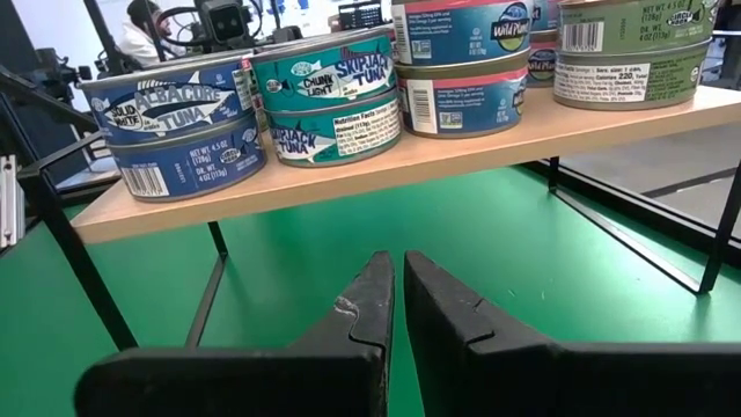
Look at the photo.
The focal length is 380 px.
Q: How much length does the teal-labelled tin near (317, 74) have? No need to be exact.
A: Roughly 3 inches
